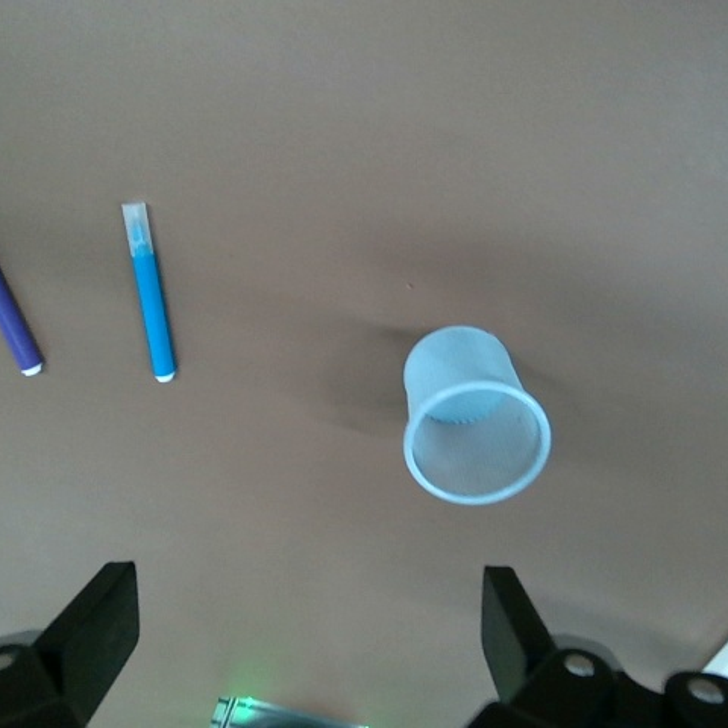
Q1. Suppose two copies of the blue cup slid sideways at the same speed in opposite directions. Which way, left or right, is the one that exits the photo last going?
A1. left

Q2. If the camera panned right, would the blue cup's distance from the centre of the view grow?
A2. no

